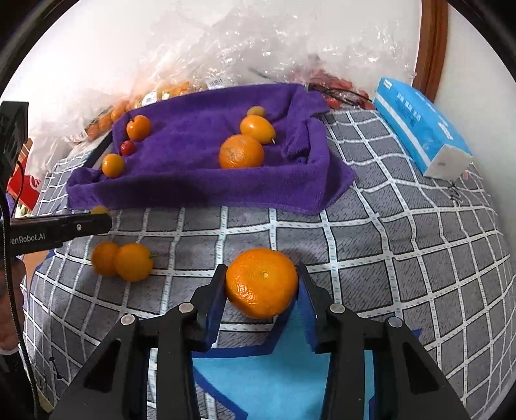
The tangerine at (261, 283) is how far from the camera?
9.7 centimeters
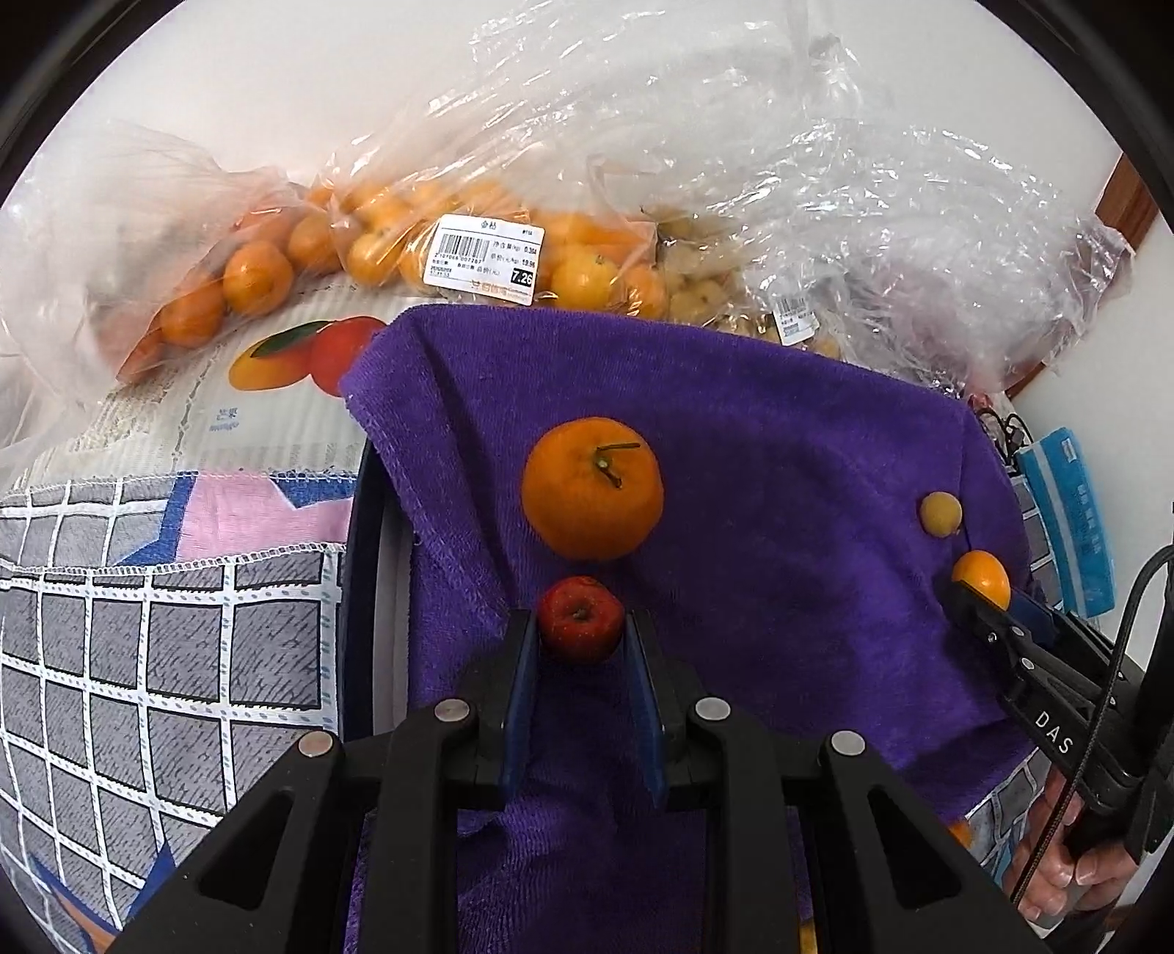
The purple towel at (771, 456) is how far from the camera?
18.4 centimeters
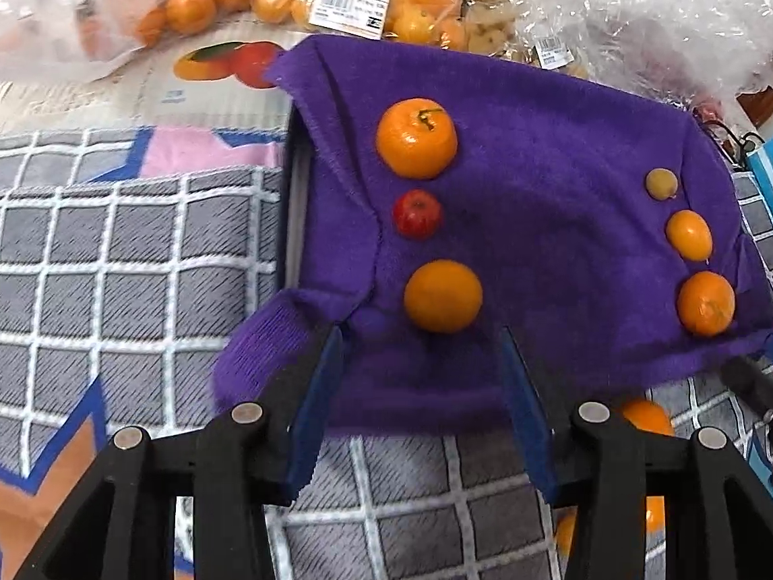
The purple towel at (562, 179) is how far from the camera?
26.1 centimeters
